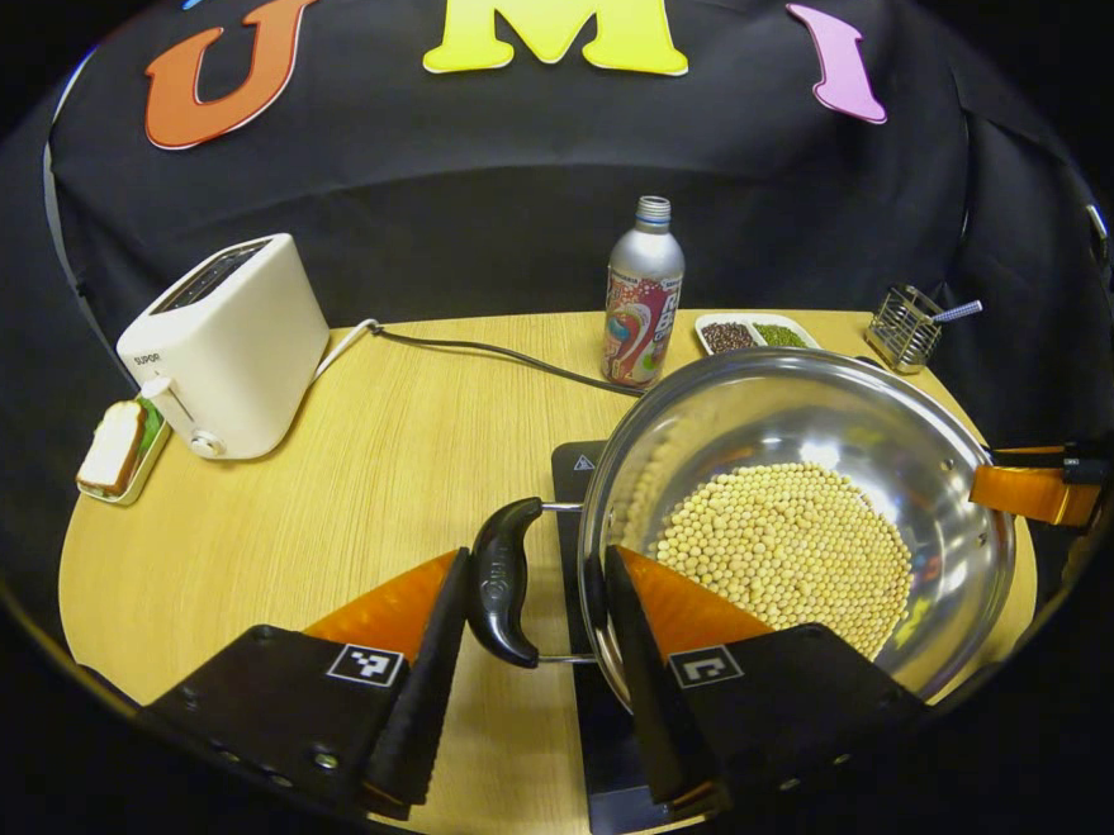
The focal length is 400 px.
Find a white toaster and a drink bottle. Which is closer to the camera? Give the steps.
White toaster: pixel (223, 341), depth ≈ 22.8 cm
Drink bottle: pixel (644, 297), depth ≈ 29.4 cm
Depths: 22.8 < 29.4
Closer to the camera: white toaster
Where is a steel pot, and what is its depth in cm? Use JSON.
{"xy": [819, 417], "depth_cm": 21.7}
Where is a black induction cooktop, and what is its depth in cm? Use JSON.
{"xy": [574, 466], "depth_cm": 28.0}
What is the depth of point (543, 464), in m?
0.30
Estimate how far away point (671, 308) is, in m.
0.31
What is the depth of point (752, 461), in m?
0.23
